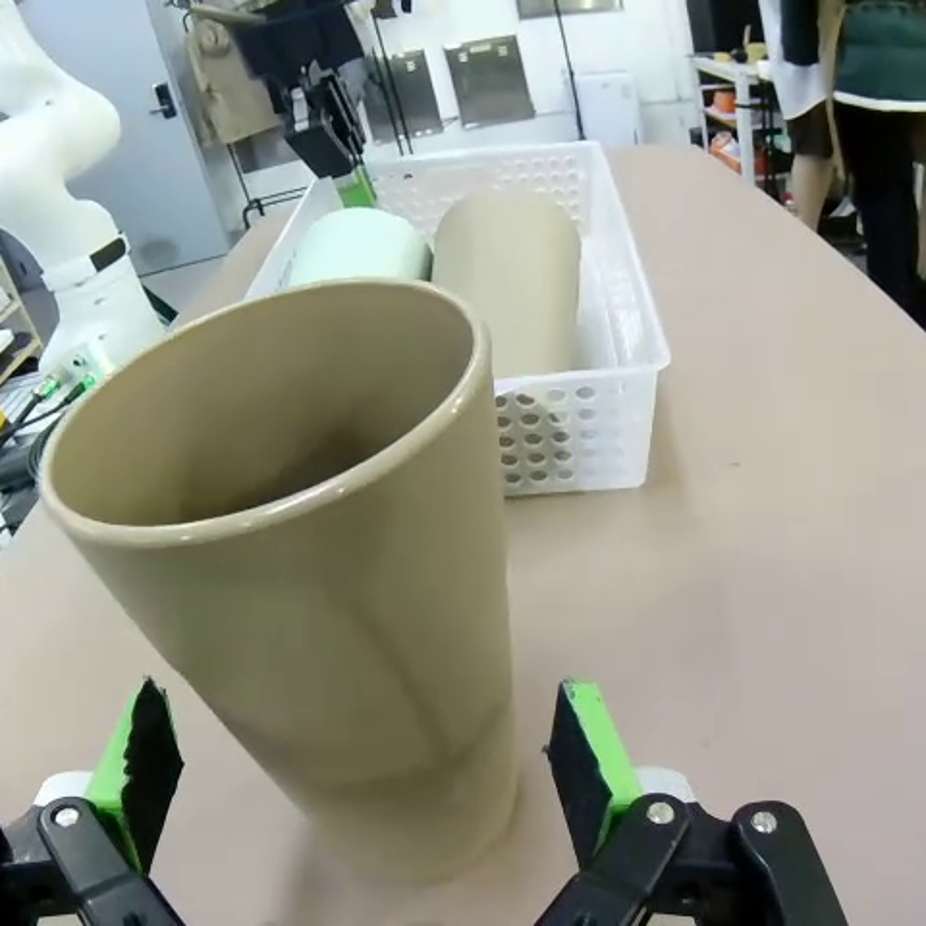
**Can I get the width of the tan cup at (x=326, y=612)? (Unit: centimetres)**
Around 6.9 cm, I'd say.

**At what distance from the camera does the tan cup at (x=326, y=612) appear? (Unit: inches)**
The depth is 4.2 in.

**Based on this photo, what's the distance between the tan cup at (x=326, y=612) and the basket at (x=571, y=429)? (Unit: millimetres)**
roughly 202 mm

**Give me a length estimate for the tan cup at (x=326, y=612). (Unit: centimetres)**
That's around 12.7 cm.

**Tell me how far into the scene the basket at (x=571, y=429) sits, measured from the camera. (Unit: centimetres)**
28.1 cm or so.

